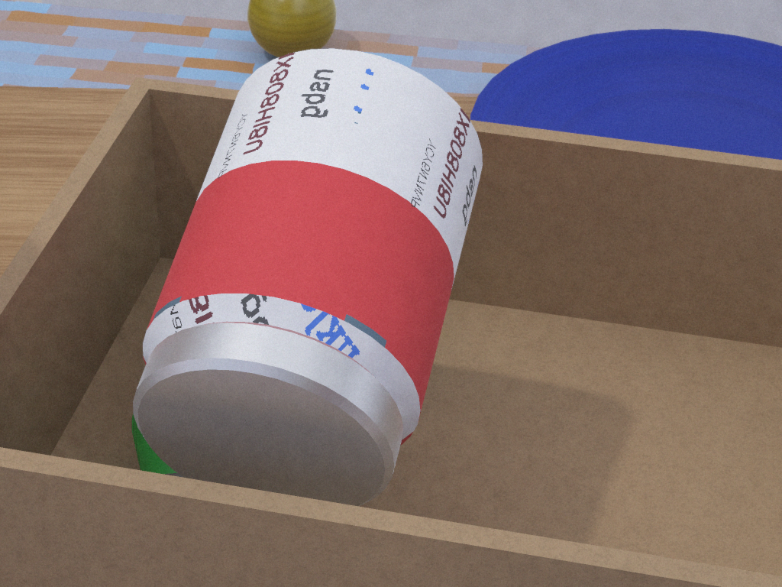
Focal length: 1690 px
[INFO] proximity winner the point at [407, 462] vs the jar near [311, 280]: The jar near [311, 280]
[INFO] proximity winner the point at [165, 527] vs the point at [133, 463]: The point at [165, 527]
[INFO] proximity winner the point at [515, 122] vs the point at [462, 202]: The point at [462, 202]
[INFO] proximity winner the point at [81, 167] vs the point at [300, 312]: The point at [300, 312]
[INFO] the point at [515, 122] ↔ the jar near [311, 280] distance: 290 mm
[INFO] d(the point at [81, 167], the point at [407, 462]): 142 mm
